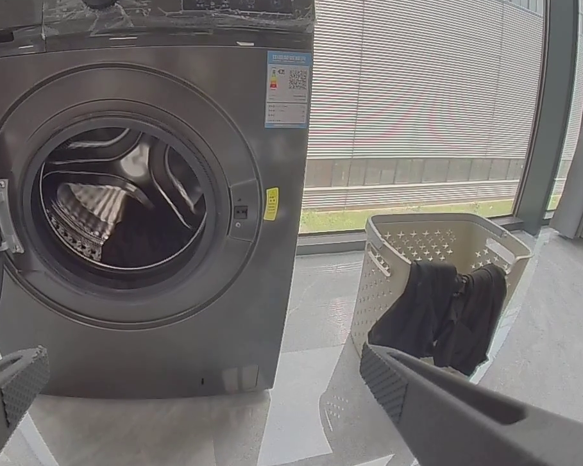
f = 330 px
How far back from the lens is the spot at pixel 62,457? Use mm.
499mm
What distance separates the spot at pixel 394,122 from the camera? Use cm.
128.5cm
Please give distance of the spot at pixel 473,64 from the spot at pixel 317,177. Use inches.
33.9in
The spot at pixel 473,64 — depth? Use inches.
51.1in
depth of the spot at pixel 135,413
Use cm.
64.3cm
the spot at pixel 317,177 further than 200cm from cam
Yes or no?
No
